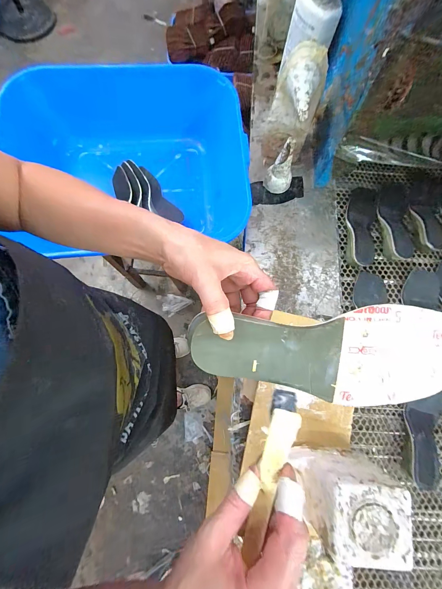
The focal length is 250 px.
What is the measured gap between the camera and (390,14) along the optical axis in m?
0.380

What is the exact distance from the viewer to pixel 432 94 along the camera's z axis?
0.396 meters

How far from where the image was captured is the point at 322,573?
0.478 metres

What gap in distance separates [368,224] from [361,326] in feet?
1.891

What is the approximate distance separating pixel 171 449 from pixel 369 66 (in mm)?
1465

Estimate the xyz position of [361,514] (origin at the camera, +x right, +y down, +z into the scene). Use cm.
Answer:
(19.7, 31.0, 34.5)

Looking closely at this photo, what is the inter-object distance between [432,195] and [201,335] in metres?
0.794

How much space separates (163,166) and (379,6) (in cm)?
61.0

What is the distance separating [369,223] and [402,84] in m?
0.324

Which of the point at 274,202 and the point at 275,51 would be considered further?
the point at 275,51

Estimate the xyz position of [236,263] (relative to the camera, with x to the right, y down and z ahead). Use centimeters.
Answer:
(1.4, -2.8, 21.9)

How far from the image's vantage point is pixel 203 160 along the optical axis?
0.806 meters

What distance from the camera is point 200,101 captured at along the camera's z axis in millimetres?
696

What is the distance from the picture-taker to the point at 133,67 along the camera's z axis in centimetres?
65.0

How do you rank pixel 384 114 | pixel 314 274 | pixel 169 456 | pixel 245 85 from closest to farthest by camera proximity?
pixel 384 114 < pixel 314 274 < pixel 169 456 < pixel 245 85

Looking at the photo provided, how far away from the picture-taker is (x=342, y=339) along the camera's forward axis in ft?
0.650

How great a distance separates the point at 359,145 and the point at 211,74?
44.0 centimetres

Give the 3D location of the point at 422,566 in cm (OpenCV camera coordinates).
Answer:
(41.1, 55.5, 49.9)

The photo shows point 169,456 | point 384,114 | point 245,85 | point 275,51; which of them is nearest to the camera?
point 384,114

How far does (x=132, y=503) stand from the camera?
43.74 inches

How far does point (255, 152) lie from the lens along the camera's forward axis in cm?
69.0

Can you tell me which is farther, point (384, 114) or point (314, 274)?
point (314, 274)

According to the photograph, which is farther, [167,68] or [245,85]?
[245,85]
